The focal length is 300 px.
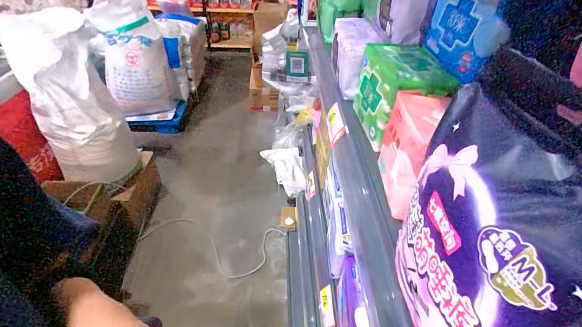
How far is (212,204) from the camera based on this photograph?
5.988ft

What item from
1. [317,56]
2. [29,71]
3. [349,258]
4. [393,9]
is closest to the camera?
[393,9]

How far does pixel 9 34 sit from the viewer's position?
1.079 metres

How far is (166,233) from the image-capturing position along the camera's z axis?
1.665m

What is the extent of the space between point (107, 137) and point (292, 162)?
33.73 inches

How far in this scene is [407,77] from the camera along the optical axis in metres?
0.364

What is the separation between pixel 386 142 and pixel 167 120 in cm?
216.5

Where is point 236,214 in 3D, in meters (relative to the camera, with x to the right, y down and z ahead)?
(-0.312, 0.295, 1.760)

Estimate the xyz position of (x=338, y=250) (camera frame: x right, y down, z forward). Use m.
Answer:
(0.087, 0.161, 0.560)

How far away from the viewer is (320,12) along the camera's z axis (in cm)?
78.8

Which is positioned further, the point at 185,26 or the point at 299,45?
the point at 185,26

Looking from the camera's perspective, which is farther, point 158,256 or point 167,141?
point 167,141

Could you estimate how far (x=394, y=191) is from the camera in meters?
0.327

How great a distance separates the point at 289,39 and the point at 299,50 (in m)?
0.044

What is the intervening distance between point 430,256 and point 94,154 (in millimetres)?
1477

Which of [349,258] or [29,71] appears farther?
[29,71]

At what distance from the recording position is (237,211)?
1769 mm

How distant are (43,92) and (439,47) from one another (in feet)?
4.500

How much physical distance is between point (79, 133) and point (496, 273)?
4.882 feet

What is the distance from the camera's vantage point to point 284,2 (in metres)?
2.446

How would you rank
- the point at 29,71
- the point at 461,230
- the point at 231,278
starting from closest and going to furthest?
the point at 461,230 < the point at 29,71 < the point at 231,278

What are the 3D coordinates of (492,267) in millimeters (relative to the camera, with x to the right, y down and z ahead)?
(98, 51, 148)

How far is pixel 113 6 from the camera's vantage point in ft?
6.685
